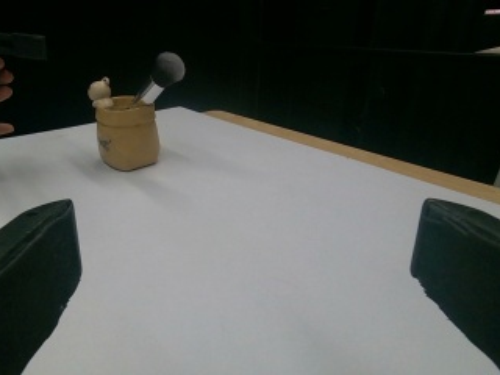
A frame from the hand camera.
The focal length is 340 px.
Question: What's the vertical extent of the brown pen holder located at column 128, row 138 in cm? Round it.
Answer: ~7 cm.

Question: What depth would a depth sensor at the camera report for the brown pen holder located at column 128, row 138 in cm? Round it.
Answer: ~40 cm.

